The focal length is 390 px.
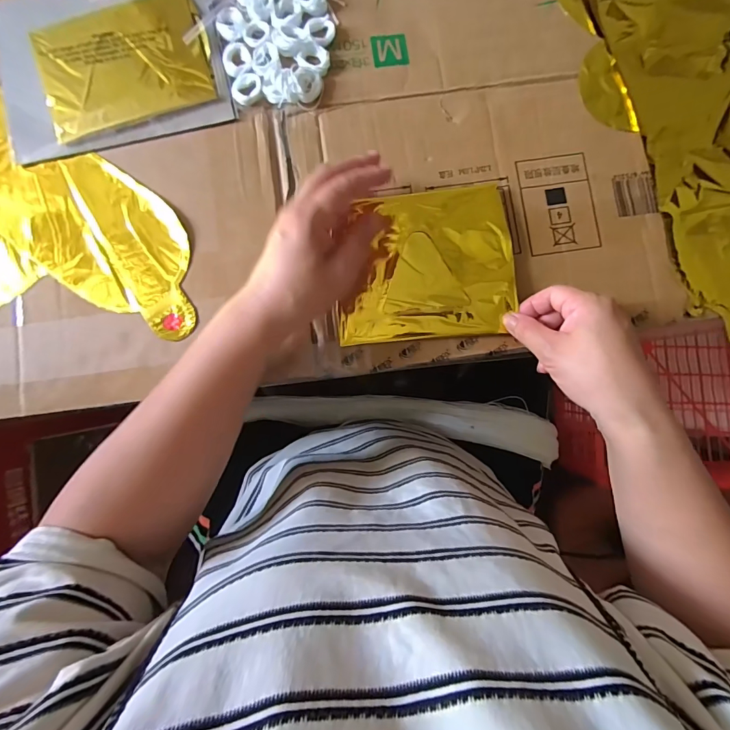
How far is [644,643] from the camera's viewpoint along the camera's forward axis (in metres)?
0.22

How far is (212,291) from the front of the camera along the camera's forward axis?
34.8 centimetres

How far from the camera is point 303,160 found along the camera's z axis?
345mm

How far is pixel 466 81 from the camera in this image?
337mm

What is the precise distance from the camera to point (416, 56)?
34.4 centimetres

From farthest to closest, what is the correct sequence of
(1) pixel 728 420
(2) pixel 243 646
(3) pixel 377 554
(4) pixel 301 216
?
1. (1) pixel 728 420
2. (4) pixel 301 216
3. (3) pixel 377 554
4. (2) pixel 243 646

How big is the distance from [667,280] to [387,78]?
31.8 centimetres

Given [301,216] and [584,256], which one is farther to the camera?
[584,256]

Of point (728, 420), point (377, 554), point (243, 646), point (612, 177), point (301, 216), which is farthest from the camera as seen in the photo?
point (728, 420)

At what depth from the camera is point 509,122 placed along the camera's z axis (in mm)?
334

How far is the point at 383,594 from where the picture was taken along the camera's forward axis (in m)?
0.20

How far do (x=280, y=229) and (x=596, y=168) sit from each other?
0.29m

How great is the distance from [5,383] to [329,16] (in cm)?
43.6

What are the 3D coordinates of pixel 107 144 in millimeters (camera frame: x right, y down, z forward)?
(-231, -201, 353)

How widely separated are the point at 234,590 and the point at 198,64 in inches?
16.61

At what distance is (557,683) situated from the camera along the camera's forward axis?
166 mm

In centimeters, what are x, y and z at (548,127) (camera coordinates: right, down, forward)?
(17.1, -22.2, 33.3)

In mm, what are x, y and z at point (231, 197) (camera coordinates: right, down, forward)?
(-118, -152, 347)

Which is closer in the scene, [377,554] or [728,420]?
[377,554]

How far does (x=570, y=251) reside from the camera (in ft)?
1.09

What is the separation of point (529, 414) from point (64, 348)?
0.54 meters

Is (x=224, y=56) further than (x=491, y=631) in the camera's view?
Yes

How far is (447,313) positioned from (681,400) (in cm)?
66.1
